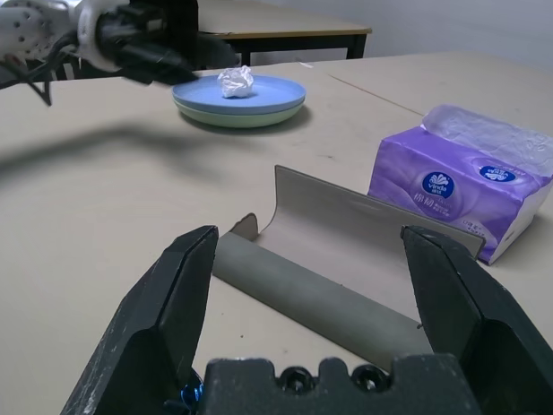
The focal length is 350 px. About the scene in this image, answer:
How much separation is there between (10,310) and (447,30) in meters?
1.689

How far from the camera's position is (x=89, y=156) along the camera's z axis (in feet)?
1.253

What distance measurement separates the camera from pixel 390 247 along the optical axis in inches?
10.00

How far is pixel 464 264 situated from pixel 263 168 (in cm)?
30.3

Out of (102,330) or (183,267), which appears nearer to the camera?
(183,267)

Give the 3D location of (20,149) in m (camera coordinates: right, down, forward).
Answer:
(-0.283, -0.064, 0.385)

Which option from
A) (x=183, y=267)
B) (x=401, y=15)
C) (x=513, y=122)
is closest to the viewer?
(x=183, y=267)

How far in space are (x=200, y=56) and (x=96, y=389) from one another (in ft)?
1.142

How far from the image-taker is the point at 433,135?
0.312 metres

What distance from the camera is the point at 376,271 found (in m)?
0.259

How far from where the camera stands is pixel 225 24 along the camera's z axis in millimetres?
1298

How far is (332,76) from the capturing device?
2.457 feet

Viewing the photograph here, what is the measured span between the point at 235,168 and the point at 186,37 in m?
0.139

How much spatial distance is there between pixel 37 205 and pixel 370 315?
0.286m

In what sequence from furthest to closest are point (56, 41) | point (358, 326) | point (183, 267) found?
point (56, 41), point (358, 326), point (183, 267)

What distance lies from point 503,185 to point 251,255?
184mm

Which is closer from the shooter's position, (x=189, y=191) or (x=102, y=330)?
(x=102, y=330)

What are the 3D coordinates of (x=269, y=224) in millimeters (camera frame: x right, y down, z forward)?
(-6, 14, 296)

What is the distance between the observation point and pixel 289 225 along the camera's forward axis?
0.955 feet

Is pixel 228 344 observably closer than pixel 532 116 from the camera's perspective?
Yes

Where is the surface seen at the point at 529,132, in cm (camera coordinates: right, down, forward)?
(19.2, -5.7, 26.8)

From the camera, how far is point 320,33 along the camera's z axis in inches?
52.47

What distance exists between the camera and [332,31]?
4.452 feet
